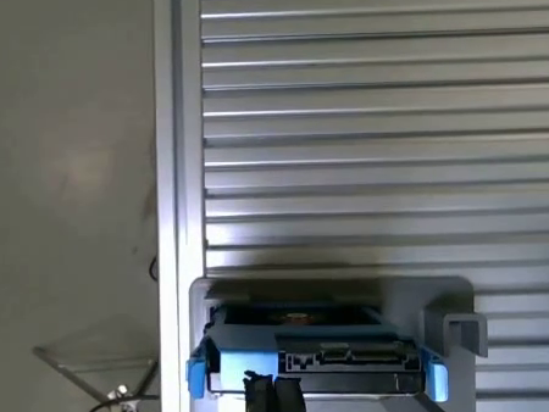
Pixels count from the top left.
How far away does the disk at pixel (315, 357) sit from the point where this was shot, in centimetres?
21.9 cm
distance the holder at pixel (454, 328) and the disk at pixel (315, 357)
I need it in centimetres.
18.8 cm
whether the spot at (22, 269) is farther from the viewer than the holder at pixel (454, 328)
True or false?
True
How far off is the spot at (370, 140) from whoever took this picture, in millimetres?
384 mm
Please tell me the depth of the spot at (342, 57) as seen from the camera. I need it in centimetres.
38.6 cm
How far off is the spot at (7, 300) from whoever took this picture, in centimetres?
117.7 cm
